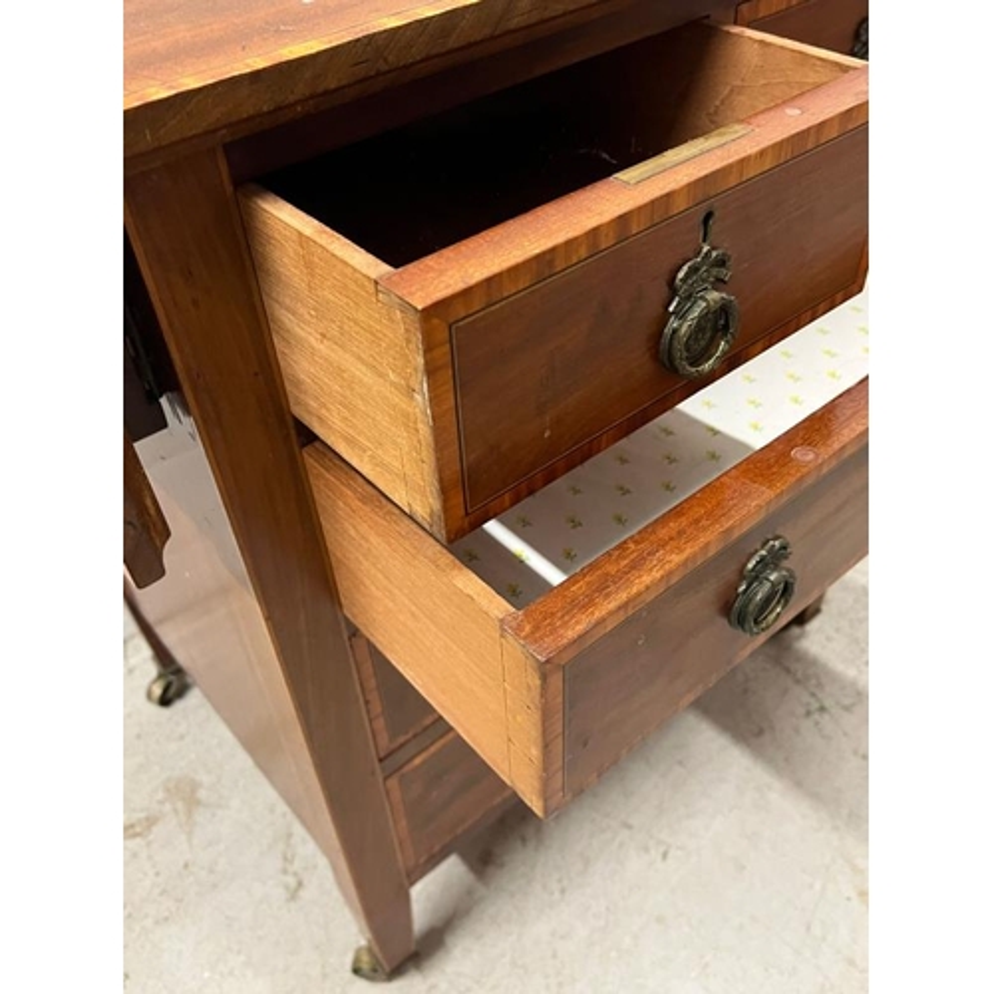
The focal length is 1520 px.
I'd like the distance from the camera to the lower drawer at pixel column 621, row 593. ~79.7 cm
